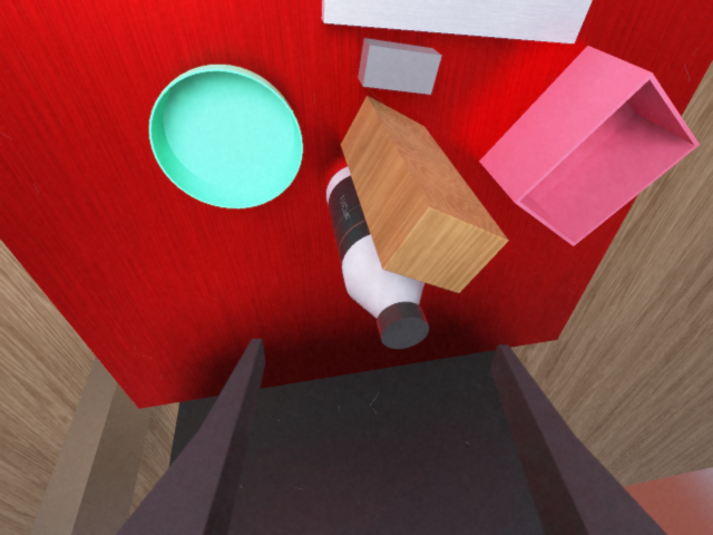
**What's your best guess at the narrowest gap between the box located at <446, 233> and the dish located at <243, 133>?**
about 3.4 centimeters

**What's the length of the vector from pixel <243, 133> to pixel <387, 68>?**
about 11.6 centimeters

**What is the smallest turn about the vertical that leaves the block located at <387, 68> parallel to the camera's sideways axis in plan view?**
about 9°

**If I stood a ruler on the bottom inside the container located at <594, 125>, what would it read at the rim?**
about 6.6 centimeters

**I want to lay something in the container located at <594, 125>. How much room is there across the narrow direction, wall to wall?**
about 8.6 centimeters

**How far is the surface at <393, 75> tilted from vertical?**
about 90°

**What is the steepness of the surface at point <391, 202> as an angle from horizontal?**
about 90°

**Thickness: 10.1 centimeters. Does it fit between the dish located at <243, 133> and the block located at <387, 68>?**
no

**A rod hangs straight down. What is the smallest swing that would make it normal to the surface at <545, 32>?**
about 0°

